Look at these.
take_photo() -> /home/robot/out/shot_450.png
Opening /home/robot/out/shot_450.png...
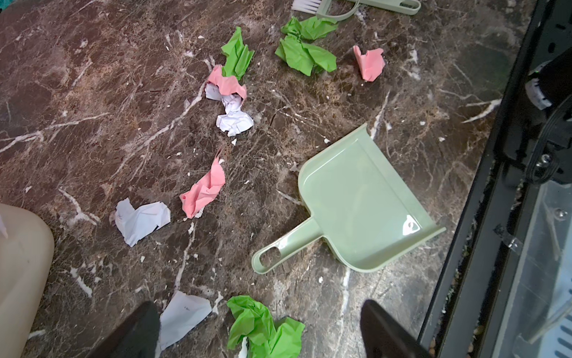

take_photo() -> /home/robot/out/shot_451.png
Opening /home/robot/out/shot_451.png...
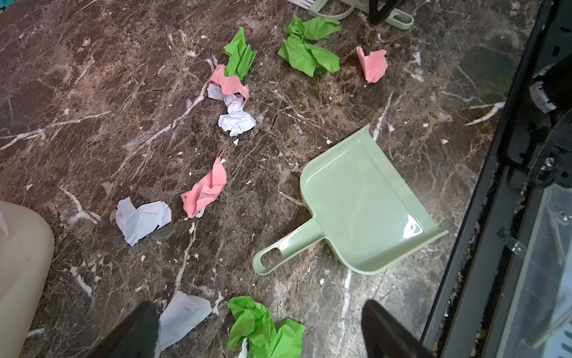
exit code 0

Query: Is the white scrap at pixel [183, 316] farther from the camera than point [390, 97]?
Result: no
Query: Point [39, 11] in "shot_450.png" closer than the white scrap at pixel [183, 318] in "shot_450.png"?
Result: no
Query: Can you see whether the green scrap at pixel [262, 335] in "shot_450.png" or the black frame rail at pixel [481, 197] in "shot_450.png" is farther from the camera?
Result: the black frame rail
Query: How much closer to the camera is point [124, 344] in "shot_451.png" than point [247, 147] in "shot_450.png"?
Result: 225 mm
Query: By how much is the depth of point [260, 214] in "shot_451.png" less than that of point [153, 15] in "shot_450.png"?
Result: 69 mm
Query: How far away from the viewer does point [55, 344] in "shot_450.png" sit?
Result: about 227 mm
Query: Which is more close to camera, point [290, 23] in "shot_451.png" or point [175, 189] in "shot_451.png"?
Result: point [175, 189] in "shot_451.png"
